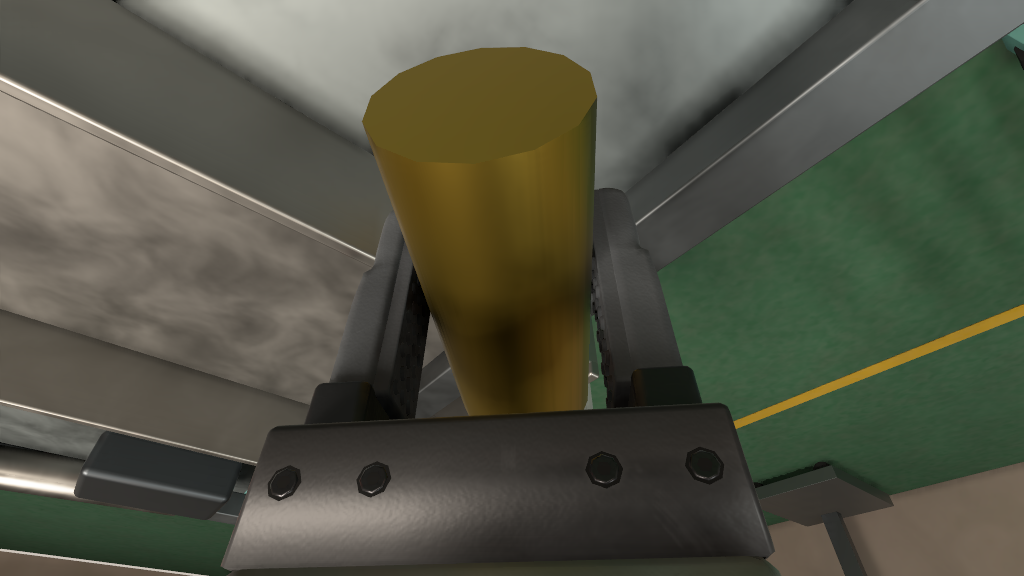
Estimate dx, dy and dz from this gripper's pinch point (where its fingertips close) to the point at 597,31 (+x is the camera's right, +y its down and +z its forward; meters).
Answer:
(0.039, -0.096, 0.085)

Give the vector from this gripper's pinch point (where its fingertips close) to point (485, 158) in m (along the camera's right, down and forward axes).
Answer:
(-0.003, -0.001, -0.060)

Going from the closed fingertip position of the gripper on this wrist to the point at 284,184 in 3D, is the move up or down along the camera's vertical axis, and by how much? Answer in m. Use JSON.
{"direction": "up", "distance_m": 0.027}

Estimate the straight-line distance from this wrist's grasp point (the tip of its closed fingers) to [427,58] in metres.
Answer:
0.134

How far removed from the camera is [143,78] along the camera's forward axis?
193 millimetres

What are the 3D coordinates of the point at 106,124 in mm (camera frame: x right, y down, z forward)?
(-145, -59, 173)

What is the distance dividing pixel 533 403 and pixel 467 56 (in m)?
0.081

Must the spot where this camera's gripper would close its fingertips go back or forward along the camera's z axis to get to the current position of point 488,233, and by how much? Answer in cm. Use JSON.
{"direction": "back", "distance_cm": 5.0}

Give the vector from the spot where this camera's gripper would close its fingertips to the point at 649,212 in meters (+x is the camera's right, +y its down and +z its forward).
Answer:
(0.073, -0.022, 0.124)

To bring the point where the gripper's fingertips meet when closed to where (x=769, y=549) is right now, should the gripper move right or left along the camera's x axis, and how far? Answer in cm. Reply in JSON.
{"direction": "right", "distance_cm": 3.1}

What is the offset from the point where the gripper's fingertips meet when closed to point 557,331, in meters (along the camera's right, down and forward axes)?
(0.011, 0.027, -0.024)

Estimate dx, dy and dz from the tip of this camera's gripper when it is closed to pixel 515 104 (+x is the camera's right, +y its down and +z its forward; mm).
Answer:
(2, -12, -50)

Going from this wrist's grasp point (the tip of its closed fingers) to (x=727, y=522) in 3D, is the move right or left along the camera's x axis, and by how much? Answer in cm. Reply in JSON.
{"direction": "right", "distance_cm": 2.7}

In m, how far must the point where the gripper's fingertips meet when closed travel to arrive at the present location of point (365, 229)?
0.119

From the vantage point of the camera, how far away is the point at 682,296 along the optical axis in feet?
5.553

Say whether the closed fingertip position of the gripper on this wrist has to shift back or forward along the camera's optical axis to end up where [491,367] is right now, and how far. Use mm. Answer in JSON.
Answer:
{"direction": "back", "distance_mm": 18}

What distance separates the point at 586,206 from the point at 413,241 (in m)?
0.033

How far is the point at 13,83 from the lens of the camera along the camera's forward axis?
16.1 cm

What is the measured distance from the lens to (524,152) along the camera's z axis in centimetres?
7.0
